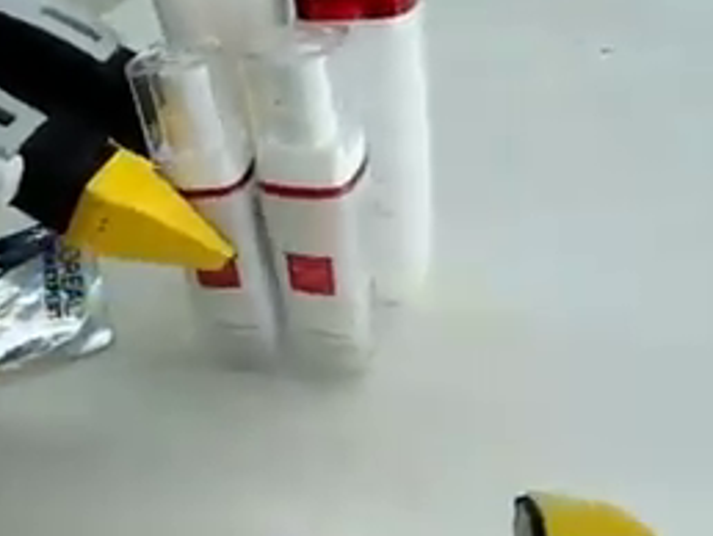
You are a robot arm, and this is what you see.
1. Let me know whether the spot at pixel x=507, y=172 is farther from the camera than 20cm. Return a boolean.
True
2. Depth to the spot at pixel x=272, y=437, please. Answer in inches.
Approx. 7.5in
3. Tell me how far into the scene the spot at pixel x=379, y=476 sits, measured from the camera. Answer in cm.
Approx. 17.8cm
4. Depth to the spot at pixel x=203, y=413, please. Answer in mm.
Approx. 202mm
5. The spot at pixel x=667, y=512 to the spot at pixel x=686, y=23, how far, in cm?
Approx. 57.2cm
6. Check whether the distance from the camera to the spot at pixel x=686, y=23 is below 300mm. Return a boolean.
False
